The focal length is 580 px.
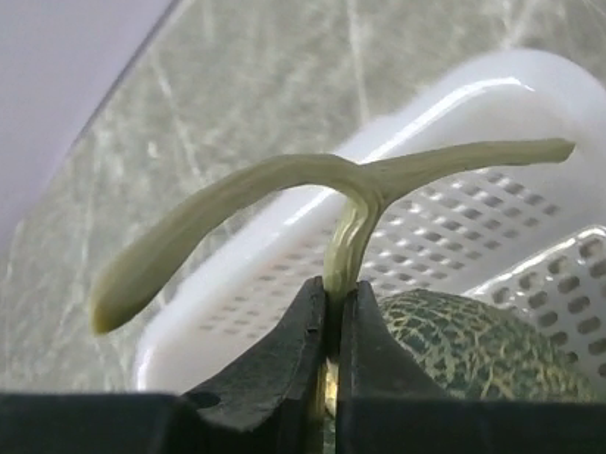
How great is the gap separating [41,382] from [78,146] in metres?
0.271

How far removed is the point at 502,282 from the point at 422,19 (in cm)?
15.5

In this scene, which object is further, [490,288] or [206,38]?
[206,38]

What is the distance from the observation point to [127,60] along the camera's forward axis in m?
0.572

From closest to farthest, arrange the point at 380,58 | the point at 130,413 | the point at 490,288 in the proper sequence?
the point at 130,413
the point at 490,288
the point at 380,58

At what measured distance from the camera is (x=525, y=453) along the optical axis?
3.1 cm

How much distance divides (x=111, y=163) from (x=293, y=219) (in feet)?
1.327

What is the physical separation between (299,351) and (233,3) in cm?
40.2

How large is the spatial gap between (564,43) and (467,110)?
0.119 meters

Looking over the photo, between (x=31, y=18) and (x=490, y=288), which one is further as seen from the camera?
(x=31, y=18)

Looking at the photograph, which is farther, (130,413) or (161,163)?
(161,163)

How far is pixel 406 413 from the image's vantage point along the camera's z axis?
3.3cm

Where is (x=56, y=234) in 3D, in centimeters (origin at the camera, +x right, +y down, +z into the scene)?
(-27.3, 0.8, 67.0)

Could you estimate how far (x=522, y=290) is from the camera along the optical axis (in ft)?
0.804

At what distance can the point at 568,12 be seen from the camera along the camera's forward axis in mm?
253

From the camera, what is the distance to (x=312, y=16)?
0.380 m

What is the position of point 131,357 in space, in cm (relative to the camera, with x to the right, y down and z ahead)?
(-15.1, 11.6, 53.0)

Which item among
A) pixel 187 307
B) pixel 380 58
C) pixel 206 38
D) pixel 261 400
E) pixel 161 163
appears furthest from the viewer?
pixel 161 163

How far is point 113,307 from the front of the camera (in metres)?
0.095

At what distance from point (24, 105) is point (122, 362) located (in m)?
0.268

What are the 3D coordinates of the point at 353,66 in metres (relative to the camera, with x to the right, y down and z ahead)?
(0.031, -0.098, 0.350)

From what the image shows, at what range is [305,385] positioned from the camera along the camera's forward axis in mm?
82

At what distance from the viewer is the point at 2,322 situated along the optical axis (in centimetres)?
78.7
